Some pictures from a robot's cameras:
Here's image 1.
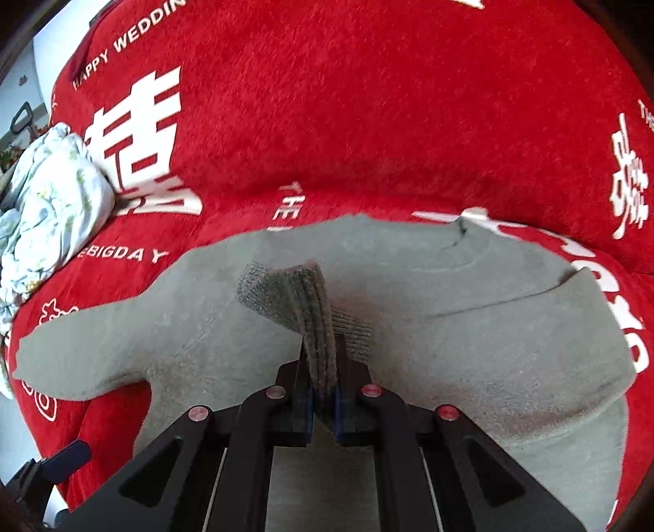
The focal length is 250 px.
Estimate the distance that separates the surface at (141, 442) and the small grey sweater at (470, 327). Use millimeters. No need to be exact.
roughly 257 mm
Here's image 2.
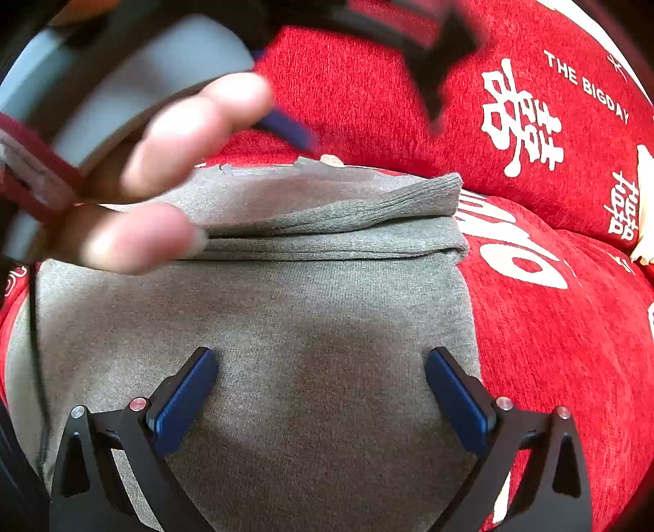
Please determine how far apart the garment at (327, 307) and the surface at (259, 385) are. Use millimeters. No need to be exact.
roughly 53 mm
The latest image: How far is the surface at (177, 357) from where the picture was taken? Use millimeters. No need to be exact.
roughly 107 mm
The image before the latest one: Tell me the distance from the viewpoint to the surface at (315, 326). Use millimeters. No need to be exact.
roughly 82 mm
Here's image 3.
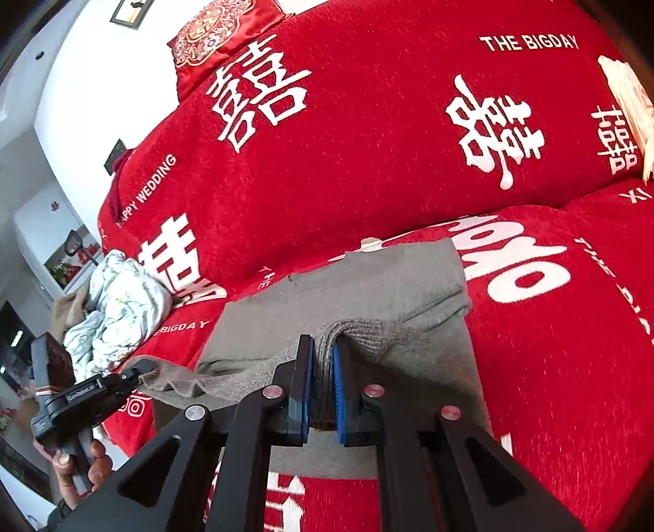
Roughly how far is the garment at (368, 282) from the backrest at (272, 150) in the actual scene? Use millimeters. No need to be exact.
roughly 308 mm
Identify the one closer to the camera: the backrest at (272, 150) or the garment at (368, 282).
the garment
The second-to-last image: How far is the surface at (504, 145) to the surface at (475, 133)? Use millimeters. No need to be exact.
roughly 51 mm
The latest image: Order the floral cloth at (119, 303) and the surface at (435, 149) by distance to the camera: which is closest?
the surface at (435, 149)
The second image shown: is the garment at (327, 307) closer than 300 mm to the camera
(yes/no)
yes
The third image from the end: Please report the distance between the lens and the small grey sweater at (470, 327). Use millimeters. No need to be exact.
roughly 166 mm
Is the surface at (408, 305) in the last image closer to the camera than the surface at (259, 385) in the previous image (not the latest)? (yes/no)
no
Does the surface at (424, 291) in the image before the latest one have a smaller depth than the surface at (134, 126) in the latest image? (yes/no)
yes
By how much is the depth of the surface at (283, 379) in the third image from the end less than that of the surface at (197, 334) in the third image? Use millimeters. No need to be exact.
478 mm
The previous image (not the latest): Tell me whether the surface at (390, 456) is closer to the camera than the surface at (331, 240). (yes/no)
yes
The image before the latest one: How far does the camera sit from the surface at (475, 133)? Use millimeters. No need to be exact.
roughly 261 mm
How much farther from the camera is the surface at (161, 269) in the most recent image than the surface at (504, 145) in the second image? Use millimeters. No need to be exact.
450 mm
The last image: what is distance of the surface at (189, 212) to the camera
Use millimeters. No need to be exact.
roughly 599 mm
